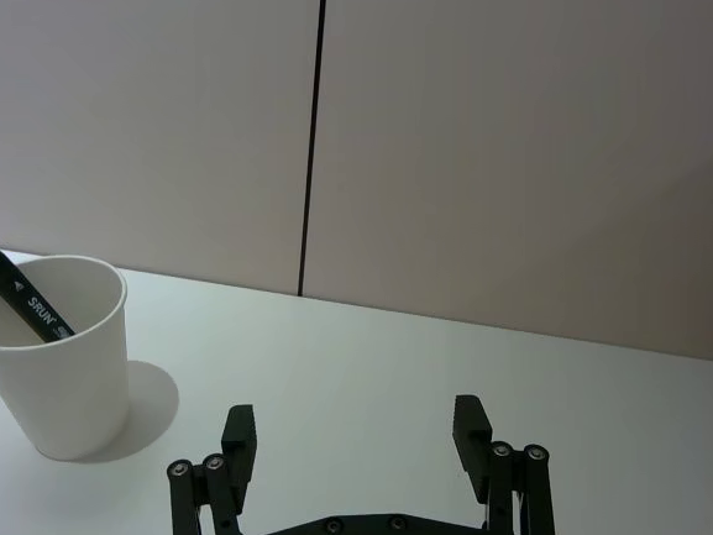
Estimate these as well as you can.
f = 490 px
1. How much distance separates the camera from point (351, 290)?
47.7 centimetres.
2. How much distance separates the camera from point (675, 476)?
37.2 centimetres.
3. How much distance separates the camera from point (59, 224)?
46.6 centimetres.
4. How much distance separates the camera from point (239, 487)?
14.7 centimetres.
5. How much distance separates the camera from point (283, 466)?
33.5 centimetres.
6. How much distance separates the camera from point (61, 486)?
30.2 centimetres.
7. Compute the depth of point (270, 355) in camera coordinates.
The depth is 41.7 centimetres.
8. I want to know how far point (239, 487) is from point (59, 224).
About 42.3 centimetres, straight-line.
